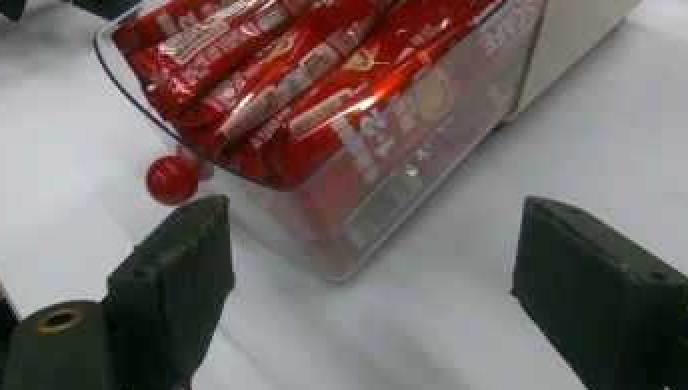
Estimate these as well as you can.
### Is it point [665, 129] or point [607, 311] that's closer to the camera?
point [607, 311]

### State how much farther from the camera point [111, 157] is than point [369, 221]. In metres, please. Just the number.
0.067

### Work out how far point [555, 239] is from the camera's viewpoint. In metres, please. Just the number.
0.084

### Depth to point [99, 81], please. In metres, please. Just the number.
0.251

### How far is point [225, 155] from where the picture was taken in metres? Just the number.
0.142

### how far between point [111, 157] and point [665, 129]
In metres, please. Just the number.
0.257

